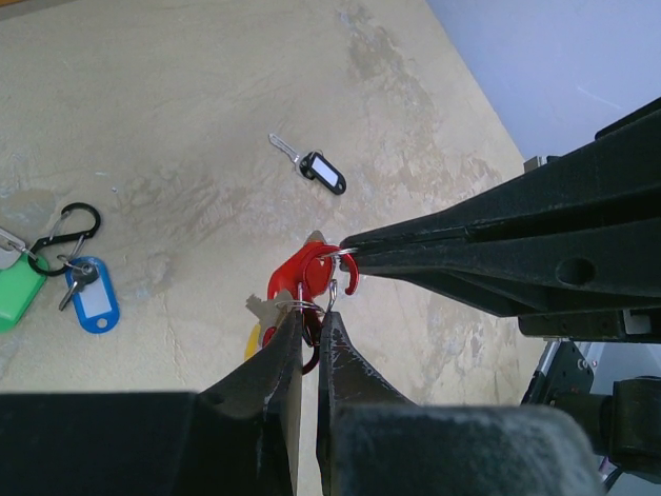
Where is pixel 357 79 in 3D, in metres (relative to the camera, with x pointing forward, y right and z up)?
(0.422, 0.028, 0.173)

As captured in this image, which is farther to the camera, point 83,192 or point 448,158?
point 448,158

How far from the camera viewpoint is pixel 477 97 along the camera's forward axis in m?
0.54

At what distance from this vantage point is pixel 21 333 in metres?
0.23

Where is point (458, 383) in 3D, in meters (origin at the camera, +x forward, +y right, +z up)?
(0.409, 0.129, -0.137)

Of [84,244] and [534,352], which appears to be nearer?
[84,244]

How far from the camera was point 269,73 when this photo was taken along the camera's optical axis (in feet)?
1.20

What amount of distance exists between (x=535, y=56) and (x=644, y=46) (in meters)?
0.11

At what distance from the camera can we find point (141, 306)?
27.0 cm

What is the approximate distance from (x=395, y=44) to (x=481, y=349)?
1.162 ft

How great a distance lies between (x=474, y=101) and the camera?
1.734 feet

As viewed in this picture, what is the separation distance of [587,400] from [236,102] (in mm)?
457

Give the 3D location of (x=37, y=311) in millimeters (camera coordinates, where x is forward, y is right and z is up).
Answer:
(240, -172, -37)

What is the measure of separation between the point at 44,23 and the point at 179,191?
13.7 centimetres

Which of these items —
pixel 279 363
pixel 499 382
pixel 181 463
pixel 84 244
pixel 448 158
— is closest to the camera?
pixel 181 463

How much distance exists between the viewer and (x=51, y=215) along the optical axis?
9.99 inches

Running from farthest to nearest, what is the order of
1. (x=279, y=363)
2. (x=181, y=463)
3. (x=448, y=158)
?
(x=448, y=158)
(x=279, y=363)
(x=181, y=463)

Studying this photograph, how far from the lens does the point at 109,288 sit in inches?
10.27

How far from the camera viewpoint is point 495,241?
0.421 ft

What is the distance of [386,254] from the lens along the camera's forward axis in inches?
5.80

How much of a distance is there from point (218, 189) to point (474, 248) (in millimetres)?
232

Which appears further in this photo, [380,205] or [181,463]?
[380,205]

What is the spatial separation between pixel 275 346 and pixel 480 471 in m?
0.08
